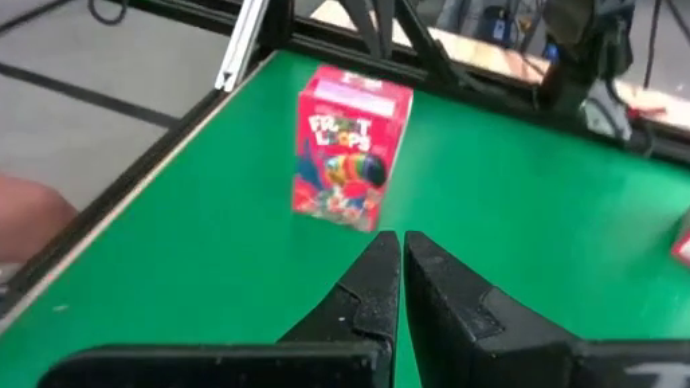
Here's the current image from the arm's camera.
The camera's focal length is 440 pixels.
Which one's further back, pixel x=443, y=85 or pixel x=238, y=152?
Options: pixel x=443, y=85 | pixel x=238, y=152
pixel x=443, y=85
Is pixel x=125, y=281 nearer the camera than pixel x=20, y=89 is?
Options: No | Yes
Yes
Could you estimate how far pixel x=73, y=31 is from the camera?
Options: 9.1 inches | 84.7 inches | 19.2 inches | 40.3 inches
84.7 inches
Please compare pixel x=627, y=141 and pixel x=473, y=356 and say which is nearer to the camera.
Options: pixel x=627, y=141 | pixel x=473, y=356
pixel x=473, y=356
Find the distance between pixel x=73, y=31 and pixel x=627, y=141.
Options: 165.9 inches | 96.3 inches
96.3 inches
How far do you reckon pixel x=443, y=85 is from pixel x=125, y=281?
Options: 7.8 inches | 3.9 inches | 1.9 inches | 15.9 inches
15.9 inches
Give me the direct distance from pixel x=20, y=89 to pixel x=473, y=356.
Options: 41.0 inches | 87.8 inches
87.8 inches
